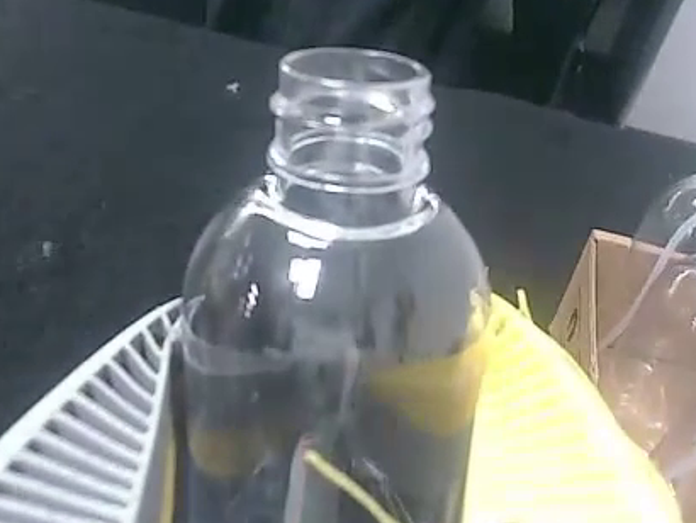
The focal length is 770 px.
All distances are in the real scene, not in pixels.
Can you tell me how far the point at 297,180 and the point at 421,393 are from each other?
0.101ft

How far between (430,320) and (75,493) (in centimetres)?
4.6

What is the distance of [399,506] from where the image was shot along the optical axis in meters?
0.103

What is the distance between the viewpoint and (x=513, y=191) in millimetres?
425

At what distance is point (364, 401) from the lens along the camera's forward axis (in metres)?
0.097

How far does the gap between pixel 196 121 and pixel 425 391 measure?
0.373 m

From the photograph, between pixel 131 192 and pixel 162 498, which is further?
pixel 131 192

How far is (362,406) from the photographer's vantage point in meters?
0.097

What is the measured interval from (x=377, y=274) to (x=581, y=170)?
0.386m

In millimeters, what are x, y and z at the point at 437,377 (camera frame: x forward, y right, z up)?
(99, 11, -15)

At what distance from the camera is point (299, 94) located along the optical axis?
9.4cm

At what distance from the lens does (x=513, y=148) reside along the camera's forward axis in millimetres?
466

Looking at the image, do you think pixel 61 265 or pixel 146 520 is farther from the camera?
pixel 61 265

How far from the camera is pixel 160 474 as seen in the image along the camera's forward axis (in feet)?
0.323

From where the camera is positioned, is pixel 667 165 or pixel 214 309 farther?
pixel 667 165

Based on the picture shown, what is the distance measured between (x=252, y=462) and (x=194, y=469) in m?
0.011

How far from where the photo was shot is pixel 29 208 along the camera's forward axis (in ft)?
1.170

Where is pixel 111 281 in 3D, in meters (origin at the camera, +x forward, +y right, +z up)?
(0.327, -0.101, -0.008)

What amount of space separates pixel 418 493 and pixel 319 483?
0.013 metres

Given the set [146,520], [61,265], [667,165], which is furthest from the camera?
[667,165]

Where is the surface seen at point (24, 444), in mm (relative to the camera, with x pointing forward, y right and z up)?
(92, -38, -21)

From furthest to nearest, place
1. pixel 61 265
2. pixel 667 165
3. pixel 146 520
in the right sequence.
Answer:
pixel 667 165, pixel 61 265, pixel 146 520

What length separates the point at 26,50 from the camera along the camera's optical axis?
0.487 meters
